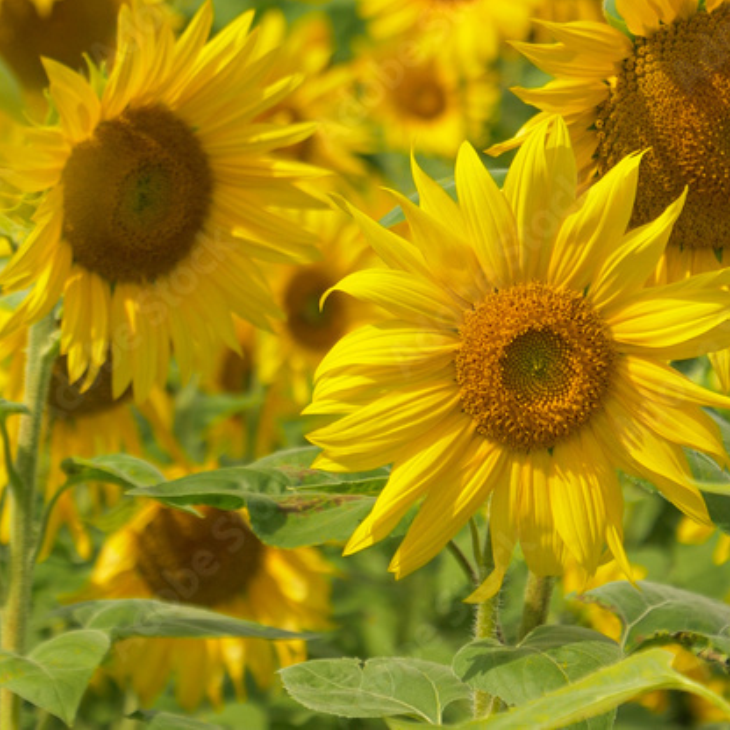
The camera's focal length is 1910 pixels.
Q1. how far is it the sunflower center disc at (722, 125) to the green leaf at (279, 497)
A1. around 27 centimetres

